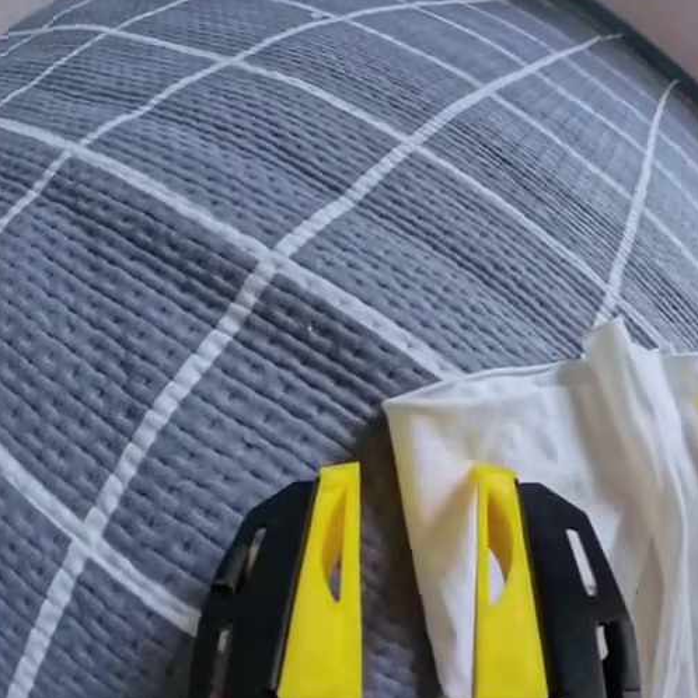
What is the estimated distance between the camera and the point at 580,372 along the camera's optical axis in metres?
0.233

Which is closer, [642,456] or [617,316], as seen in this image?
[642,456]

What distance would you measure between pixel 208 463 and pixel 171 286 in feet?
0.349

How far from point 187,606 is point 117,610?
0.038m

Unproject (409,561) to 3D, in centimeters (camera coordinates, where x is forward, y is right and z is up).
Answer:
(17.3, 2.9, -10.3)

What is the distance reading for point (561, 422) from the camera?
214mm

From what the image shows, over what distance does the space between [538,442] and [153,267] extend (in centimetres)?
25.4

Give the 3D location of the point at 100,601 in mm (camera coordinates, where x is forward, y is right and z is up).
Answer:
(145, -128, -109)

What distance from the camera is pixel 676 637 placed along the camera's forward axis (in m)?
0.158

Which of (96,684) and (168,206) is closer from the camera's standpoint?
(96,684)

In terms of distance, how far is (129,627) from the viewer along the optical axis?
142 millimetres

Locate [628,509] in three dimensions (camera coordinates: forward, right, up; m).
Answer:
(0.196, 0.181, -0.094)

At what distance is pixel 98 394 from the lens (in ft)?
0.630

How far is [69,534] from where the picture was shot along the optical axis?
158 millimetres

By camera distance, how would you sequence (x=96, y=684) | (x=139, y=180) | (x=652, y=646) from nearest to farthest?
(x=96, y=684) → (x=652, y=646) → (x=139, y=180)

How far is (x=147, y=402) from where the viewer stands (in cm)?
19.4

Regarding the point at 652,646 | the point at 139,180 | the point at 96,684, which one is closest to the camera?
the point at 96,684

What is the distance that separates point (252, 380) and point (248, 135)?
0.675 ft

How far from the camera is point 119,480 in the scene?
0.174 meters

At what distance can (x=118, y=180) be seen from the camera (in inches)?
10.21

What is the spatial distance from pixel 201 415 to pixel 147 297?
0.264ft

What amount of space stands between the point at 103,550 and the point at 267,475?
0.303 ft
